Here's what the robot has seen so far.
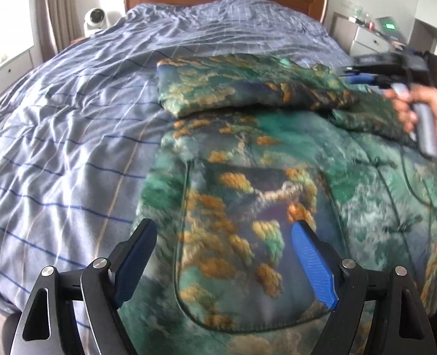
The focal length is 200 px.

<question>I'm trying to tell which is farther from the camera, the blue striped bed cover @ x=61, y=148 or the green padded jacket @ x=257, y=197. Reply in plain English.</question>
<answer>The blue striped bed cover is further away.</answer>
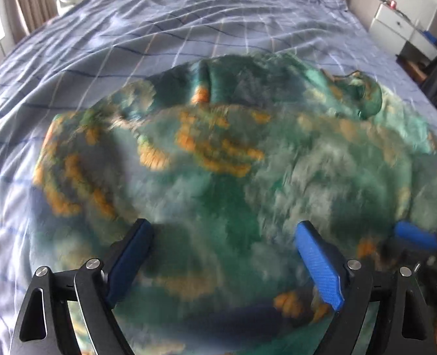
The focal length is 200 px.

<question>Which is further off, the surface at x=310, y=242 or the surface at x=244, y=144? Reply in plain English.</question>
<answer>The surface at x=244, y=144, it's more distant.</answer>
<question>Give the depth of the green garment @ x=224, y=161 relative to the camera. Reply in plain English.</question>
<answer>Approximately 13.4 cm.</answer>
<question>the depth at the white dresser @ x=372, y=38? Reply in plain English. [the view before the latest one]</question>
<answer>The white dresser @ x=372, y=38 sits about 103.6 cm away.</answer>
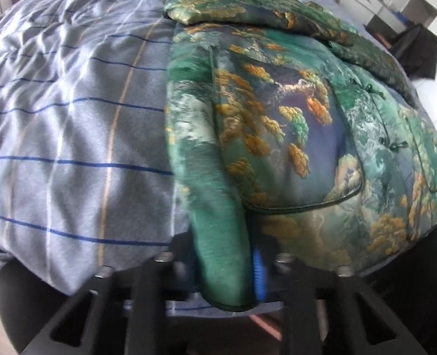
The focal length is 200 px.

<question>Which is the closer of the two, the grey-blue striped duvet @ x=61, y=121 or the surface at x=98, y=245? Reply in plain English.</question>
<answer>Should be the surface at x=98, y=245.</answer>
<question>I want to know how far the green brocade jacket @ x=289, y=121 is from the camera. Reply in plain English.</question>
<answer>Around 15.1 cm.</answer>
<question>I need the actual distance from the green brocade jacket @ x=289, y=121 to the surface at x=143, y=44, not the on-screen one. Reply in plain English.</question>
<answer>Estimated: 17.4 cm.</answer>
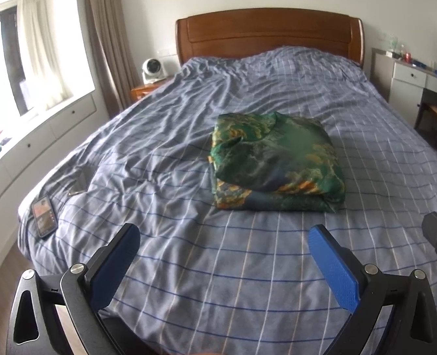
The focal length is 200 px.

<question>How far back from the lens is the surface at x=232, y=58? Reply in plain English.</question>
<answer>The depth is 159.1 cm.</answer>
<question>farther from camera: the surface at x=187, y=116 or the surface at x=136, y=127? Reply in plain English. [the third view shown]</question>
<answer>The surface at x=136, y=127, it's more distant.</answer>
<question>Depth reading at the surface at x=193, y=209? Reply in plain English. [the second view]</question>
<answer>Somewhere near 12.0 cm.</answer>
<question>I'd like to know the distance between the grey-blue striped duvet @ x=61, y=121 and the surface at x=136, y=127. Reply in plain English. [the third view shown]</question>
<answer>Looks like 7.8 cm.</answer>
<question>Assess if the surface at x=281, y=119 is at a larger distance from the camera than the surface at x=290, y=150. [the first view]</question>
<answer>Yes.</answer>
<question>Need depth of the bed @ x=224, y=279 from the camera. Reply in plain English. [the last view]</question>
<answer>Depth: 26.0 cm.</answer>
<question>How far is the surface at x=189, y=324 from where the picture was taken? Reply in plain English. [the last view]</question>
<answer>20.8 cm from the camera.</answer>
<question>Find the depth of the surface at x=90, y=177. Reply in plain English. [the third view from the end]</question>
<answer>12.2 cm from the camera.</answer>
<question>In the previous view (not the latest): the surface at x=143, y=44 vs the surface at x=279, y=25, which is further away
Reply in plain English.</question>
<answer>The surface at x=279, y=25 is more distant.</answer>
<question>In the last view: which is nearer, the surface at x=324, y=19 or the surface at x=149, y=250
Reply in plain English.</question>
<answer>Going with the surface at x=149, y=250.</answer>
